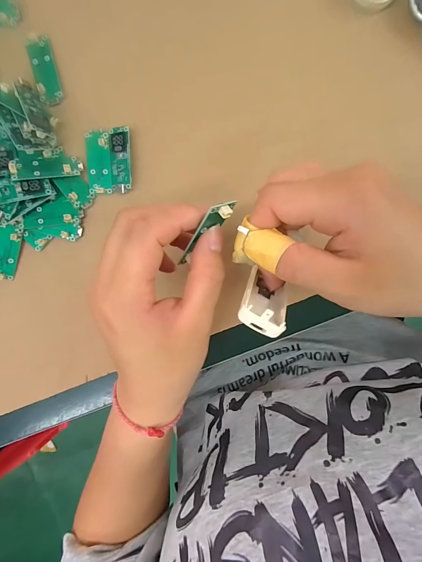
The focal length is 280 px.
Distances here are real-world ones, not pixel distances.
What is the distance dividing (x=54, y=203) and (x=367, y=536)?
29.4cm

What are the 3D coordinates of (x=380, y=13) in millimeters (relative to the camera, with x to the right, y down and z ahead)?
(129, -204, 217)

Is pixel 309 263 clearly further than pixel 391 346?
No

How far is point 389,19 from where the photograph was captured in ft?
0.711

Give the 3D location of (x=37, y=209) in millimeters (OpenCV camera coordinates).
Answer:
(-142, -59, 233)

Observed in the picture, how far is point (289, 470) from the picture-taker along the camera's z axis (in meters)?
0.172

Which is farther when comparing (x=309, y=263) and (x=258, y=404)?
(x=258, y=404)

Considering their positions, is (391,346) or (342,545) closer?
(342,545)

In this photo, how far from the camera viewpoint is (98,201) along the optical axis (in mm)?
239

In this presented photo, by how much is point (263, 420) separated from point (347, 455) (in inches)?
2.27

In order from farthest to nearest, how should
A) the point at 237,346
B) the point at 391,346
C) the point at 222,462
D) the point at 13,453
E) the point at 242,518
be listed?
the point at 13,453 > the point at 391,346 > the point at 237,346 > the point at 222,462 > the point at 242,518

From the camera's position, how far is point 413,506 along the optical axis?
140 mm

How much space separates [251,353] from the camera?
0.304 meters

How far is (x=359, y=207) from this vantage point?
0.119 m

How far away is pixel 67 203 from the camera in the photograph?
237mm

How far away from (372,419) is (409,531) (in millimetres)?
54

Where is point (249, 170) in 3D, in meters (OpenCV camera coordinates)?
(0.035, -0.100, 0.258)

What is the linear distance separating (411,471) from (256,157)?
24.6cm

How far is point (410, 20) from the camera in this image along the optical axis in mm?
215

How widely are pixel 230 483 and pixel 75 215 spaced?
0.751ft

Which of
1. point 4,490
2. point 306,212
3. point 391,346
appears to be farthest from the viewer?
point 4,490

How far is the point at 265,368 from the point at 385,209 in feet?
0.727

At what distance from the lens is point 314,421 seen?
19.2cm
